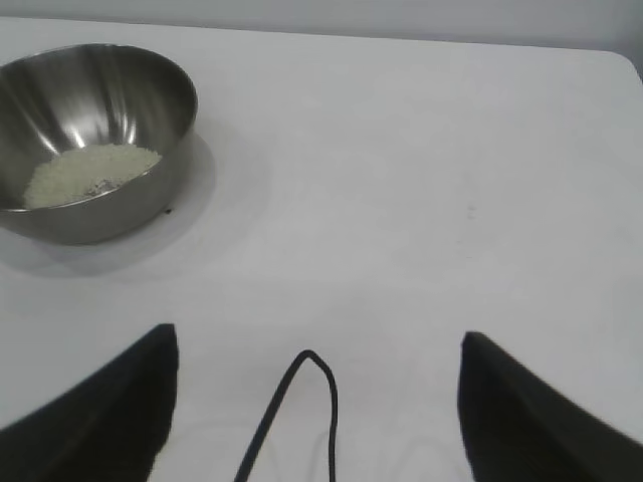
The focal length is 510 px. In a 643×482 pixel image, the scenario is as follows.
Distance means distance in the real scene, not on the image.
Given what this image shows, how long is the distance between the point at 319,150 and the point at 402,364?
242 mm

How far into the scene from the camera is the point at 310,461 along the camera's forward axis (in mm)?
324

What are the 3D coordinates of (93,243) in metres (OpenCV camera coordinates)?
(-0.196, 0.012, 0.441)

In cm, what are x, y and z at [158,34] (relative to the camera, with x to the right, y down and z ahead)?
(-22.0, -25.8, 68.5)

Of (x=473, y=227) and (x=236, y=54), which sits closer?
(x=473, y=227)

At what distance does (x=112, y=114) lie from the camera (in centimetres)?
51.2

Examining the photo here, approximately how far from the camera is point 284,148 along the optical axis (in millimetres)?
525

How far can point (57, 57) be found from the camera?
1.591 ft

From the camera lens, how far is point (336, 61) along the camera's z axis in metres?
0.633

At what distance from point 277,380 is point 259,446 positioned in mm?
45

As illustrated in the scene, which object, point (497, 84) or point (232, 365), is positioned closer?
point (232, 365)

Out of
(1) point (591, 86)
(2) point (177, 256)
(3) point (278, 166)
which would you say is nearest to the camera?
(2) point (177, 256)

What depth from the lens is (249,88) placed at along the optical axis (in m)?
0.596

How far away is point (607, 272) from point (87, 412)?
0.426m

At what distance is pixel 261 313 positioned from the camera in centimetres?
39.5

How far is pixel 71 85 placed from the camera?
497 mm

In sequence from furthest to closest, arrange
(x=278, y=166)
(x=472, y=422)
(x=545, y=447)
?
(x=278, y=166)
(x=472, y=422)
(x=545, y=447)

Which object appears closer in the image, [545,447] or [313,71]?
[545,447]

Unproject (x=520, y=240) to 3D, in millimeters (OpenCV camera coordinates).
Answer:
(166, 9, 439)

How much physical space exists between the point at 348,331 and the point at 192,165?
9.45 inches

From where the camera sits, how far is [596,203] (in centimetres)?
46.7

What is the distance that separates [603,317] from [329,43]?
1.496 feet

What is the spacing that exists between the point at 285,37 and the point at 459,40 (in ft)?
0.767
